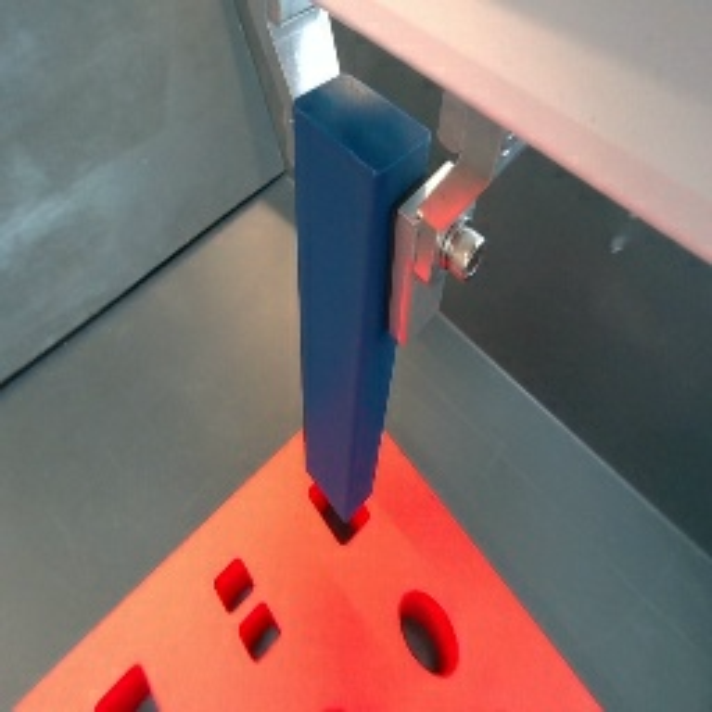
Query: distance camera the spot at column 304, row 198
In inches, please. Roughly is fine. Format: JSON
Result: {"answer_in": 5}
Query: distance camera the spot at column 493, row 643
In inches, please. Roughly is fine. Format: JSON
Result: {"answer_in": 9}
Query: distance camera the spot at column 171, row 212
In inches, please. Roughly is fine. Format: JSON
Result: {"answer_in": 17}
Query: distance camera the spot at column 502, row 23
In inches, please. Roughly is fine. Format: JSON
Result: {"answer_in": 3}
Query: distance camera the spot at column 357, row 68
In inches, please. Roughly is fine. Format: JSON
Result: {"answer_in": 15}
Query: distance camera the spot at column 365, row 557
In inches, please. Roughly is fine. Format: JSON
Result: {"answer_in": 10}
